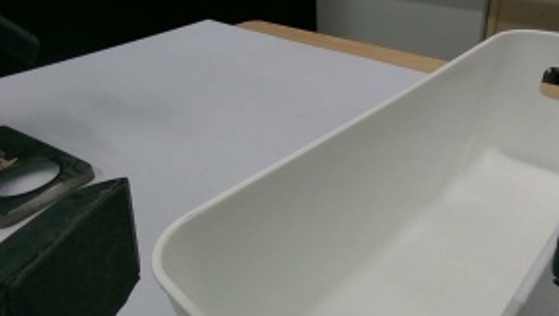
Question: What depth would a depth sensor at the camera report for the point at (552, 137), in centimetres?
Answer: Approximately 28.4 centimeters.

Question: How far is the point at (540, 99) from me, looking through this camera, in centimetres?
Answer: Approximately 28.2 centimeters.

Question: How far off is the point at (425, 234) from whoever took this picture, in centimetres?
Answer: Approximately 25.6 centimeters.

